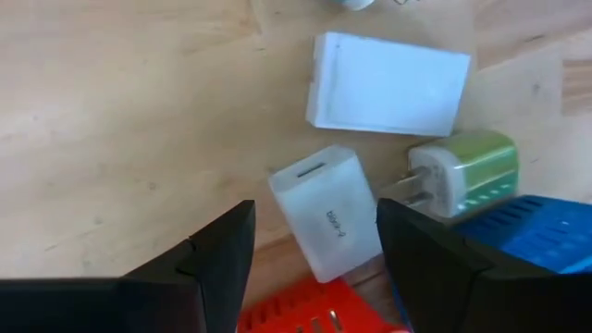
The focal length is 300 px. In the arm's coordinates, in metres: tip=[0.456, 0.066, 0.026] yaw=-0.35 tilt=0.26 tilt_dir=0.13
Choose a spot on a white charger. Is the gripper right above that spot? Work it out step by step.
White charger: at (329, 222)
Spot straight below the gripper: (314, 204)
Offset right in the image: about 0.007 m
Offset up in the image: about -0.008 m
Image right, in the arm's axes = (cos(yaw), sin(yaw)) = (cos(-0.35), sin(-0.35)) = (0.939, -0.343)
Image up, in the arm's axes = (-sin(yaw), cos(yaw)) = (0.343, 0.939)
Move = offset right * image right + offset up * image up = 0.007 * (0.939, -0.343) + (-0.008) * (0.343, 0.939) = (0.004, -0.010) m
Goal = tip + move = (0.456, 0.066) + (0.004, -0.010) = (0.460, 0.056) m
Distance to move = sqrt(0.004^2 + (-0.010)^2) = 0.011 m
Lined up (within 0.02 m)? 0.011 < 0.02, so yes
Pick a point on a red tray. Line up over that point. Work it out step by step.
Red tray: at (310, 310)
Spot straight below the gripper: (314, 204)
Offset right in the image: about 0.001 m
Offset up in the image: about -0.052 m
Image right, in the arm's axes = (cos(yaw), sin(yaw)) = (cos(-0.35), sin(-0.35)) = (0.939, -0.343)
Image up, in the arm's axes = (-sin(yaw), cos(yaw)) = (0.343, 0.939)
Move = offset right * image right + offset up * image up = 0.001 * (0.939, -0.343) + (-0.052) * (0.343, 0.939) = (-0.017, -0.049) m
Goal = tip + move = (0.456, 0.066) + (-0.017, -0.049) = (0.439, 0.017) m
Distance to move = sqrt((-0.017)^2 + (-0.049)^2) = 0.052 m
Lined up before moving (within 0.02 m)? 0.052 >= 0.02, so no
